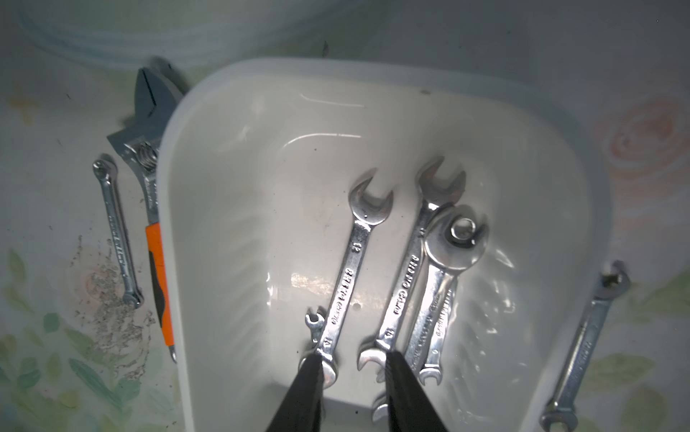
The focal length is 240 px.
The white storage box at x=261, y=75 left of the gripper? Write 1 for yes and 0 for no. -> 1
From this vantage point, how far off is the white storage box at x=261, y=75? Answer in a sentence. -> In camera coordinates, the white storage box at x=261, y=75 has a depth of 0.083 m.
How much higher or lower than the tool line is the white storage box at x=261, y=75, as seen by the wrist camera? Answer in a sentence. -> Relative to where the jaws point in the wrist view, the white storage box at x=261, y=75 is 0.092 m up.
